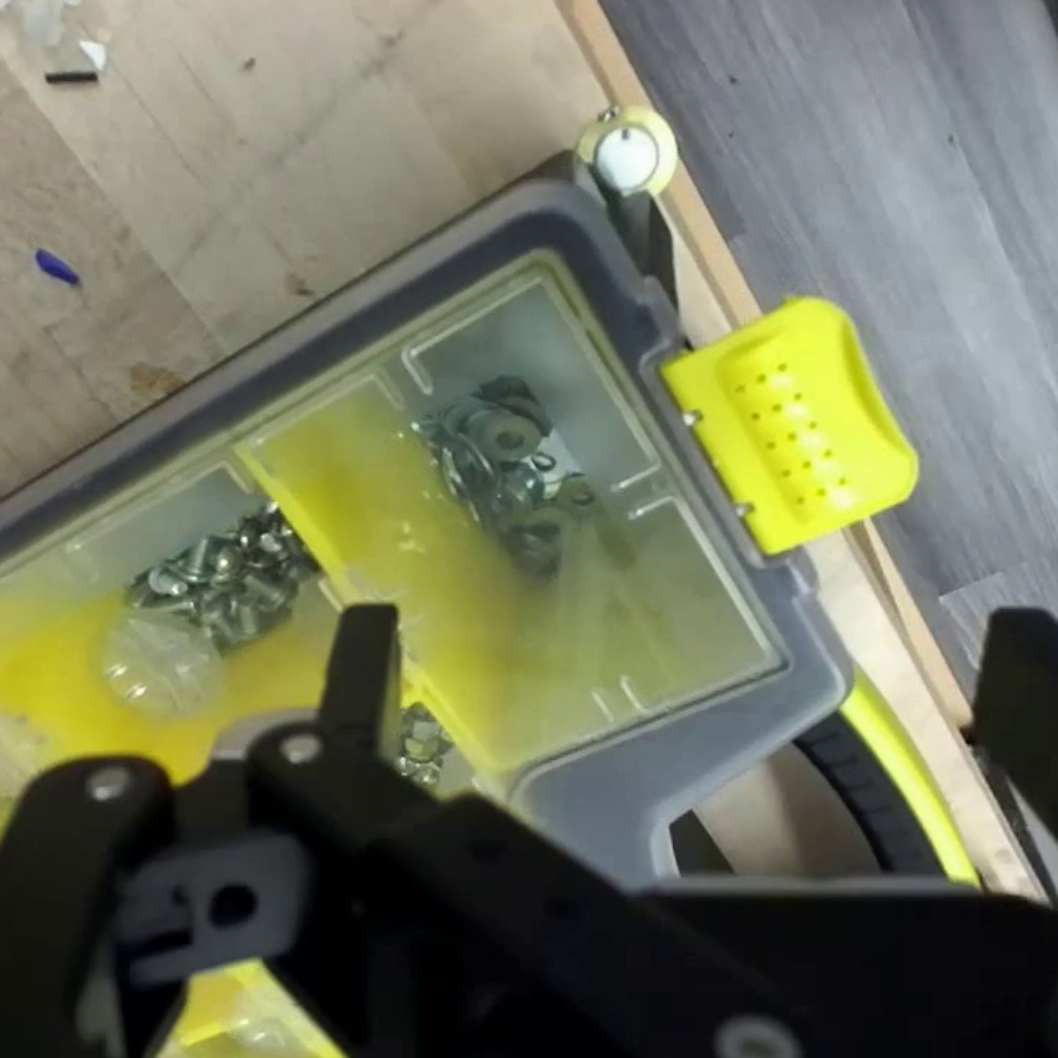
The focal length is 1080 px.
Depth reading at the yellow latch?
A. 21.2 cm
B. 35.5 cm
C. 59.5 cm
A
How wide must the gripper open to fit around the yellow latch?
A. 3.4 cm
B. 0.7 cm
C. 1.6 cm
A
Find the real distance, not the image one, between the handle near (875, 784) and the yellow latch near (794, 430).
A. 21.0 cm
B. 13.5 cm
B
